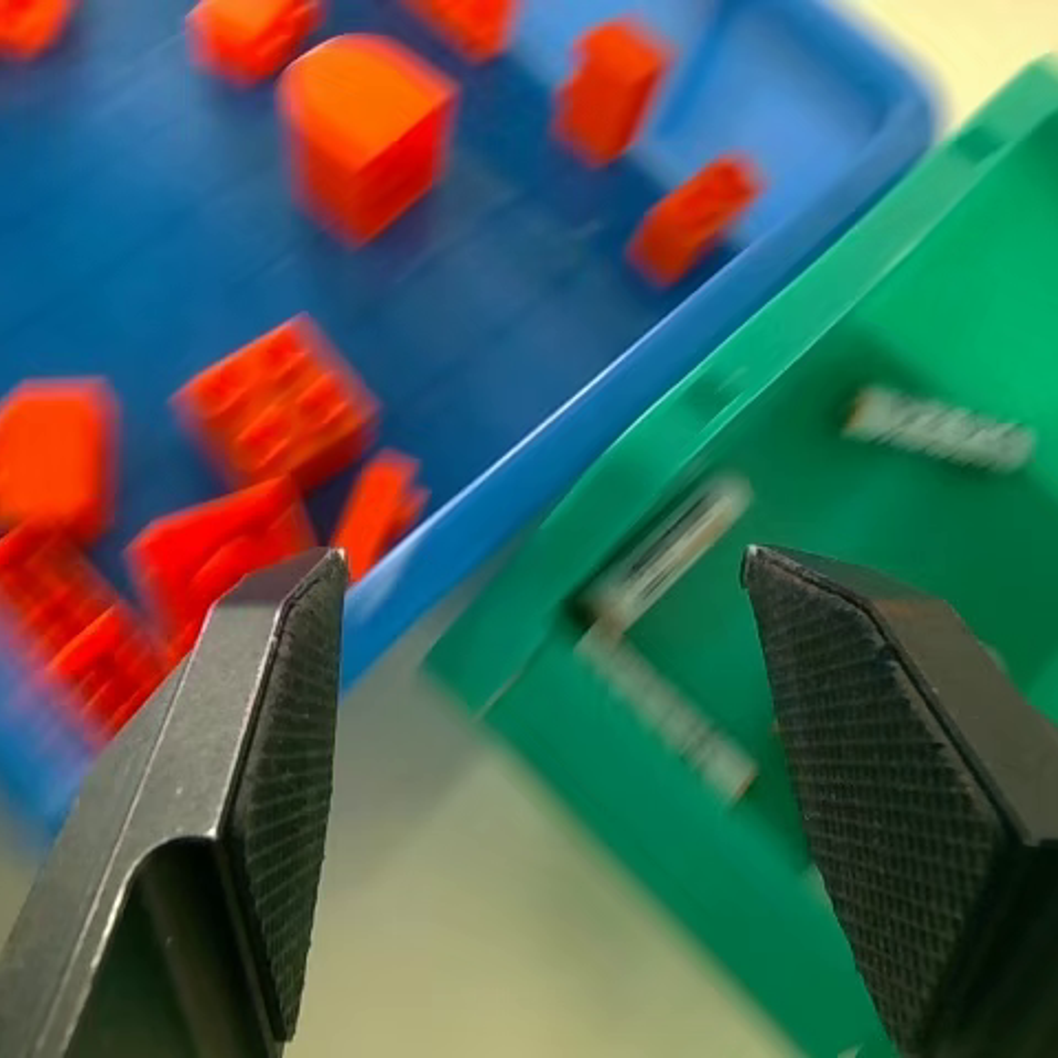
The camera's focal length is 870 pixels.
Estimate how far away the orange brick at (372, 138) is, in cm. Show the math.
Real span: about 4.6 cm
Edge pixels: (295, 61), (426, 192)
Span in pixels = sqrt((426 - 295)^2 + (192 - 61)^2) = 185 px
Distance = focal length * real span / span in pixels = 870 * 4.6 / 185 = 21.6 cm
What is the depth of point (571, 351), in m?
0.226
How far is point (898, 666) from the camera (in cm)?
7.1
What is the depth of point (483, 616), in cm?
15.0
